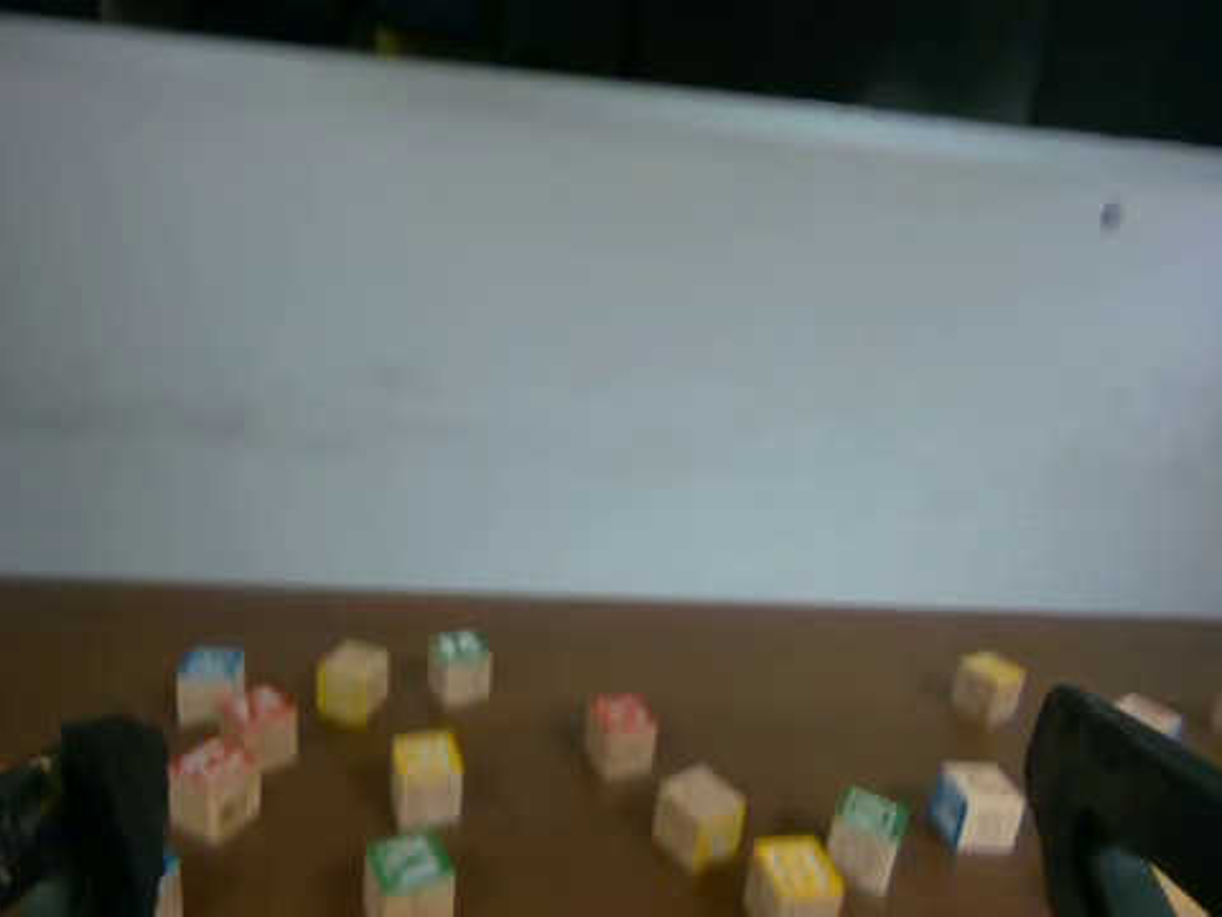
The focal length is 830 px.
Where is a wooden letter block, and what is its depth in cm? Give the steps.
Position in the image: (408, 864)
Edge pixels: (365, 874), (454, 874)
Size in the image = 454 − 365 = 89 px
Actual size ≈ 3.7 cm
Depth = focal length × actual size ÷ size in the image = 830 × 3.7 ÷ 89 = 34.5 cm
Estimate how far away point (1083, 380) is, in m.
0.68
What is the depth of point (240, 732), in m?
0.43
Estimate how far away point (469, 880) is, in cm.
38.4
